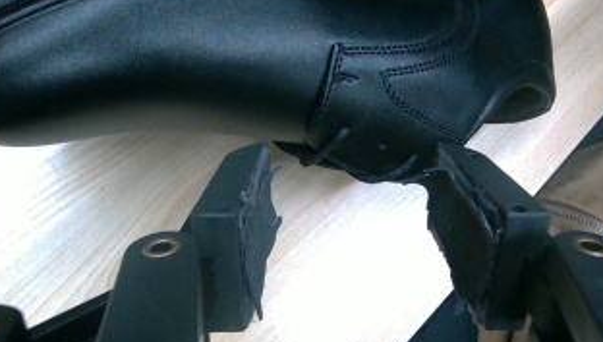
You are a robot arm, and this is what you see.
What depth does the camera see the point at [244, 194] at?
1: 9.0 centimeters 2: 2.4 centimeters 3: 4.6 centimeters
1: 9.0 centimeters
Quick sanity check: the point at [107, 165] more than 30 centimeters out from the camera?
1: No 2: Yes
1: No
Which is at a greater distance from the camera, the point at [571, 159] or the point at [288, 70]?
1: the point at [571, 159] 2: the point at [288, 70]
1: the point at [571, 159]
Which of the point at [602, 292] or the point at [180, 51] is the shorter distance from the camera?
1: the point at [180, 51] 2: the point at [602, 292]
2: the point at [602, 292]
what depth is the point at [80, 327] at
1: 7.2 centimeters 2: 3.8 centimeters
1: 7.2 centimeters
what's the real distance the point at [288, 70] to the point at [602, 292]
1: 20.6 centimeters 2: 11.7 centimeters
2: 11.7 centimeters
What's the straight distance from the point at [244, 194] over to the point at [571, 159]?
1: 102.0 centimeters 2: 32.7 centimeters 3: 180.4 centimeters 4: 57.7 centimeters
2: 32.7 centimeters
